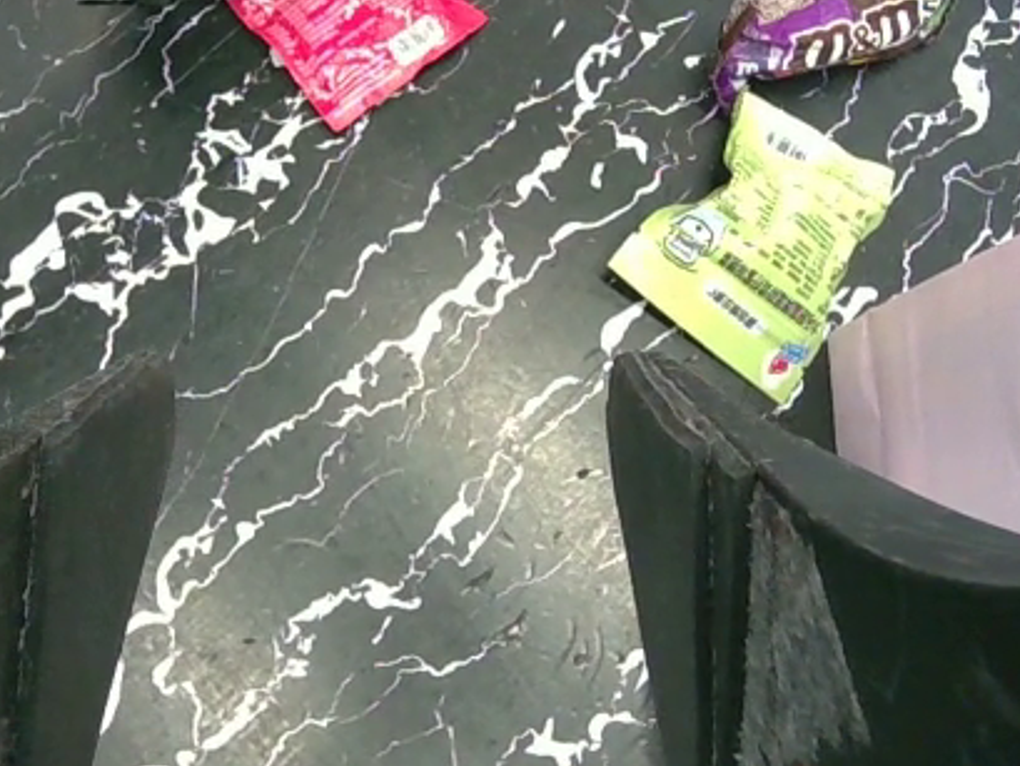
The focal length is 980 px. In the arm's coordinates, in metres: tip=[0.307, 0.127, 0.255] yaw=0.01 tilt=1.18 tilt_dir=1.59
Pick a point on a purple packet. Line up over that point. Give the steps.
Purple packet: at (839, 26)
Where the gripper would land: (421, 487)
Gap right in the image: about 0.167 m
Gap up in the image: about 0.172 m
Image right, in the arm's axes = (cos(yaw), sin(yaw)) = (cos(0.01), sin(0.01)) = (1.000, 0.010)
Image up, in the arm's axes = (-sin(yaw), cos(yaw)) = (-0.010, 1.000)
Move = gap right * image right + gap up * image up = 0.167 * (1.000, 0.010) + 0.172 * (-0.010, 1.000) = (0.165, 0.174) m
Target = tip + move = (0.307, 0.127) + (0.165, 0.174) = (0.472, 0.301) m
Distance to move = sqrt(0.165^2 + 0.174^2) = 0.240 m
Already lined up (within 0.02 m)? 0.240 >= 0.02, so no
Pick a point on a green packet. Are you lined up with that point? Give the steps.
Green packet: at (769, 238)
Where the gripper would land: (421, 487)
Gap right in the image: about 0.136 m
Gap up in the image: about 0.091 m
Image right, in the arm's axes = (cos(yaw), sin(yaw)) = (cos(0.01), sin(0.01)) = (1.000, 0.010)
Image up, in the arm's axes = (-sin(yaw), cos(yaw)) = (-0.010, 1.000)
Move = gap right * image right + gap up * image up = 0.136 * (1.000, 0.010) + 0.091 * (-0.010, 1.000) = (0.135, 0.092) m
Target = tip + move = (0.307, 0.127) + (0.135, 0.092) = (0.442, 0.219) m
Distance to move = sqrt(0.135^2 + 0.092^2) = 0.163 m
Lined up (within 0.02 m)? 0.163 >= 0.02, so no
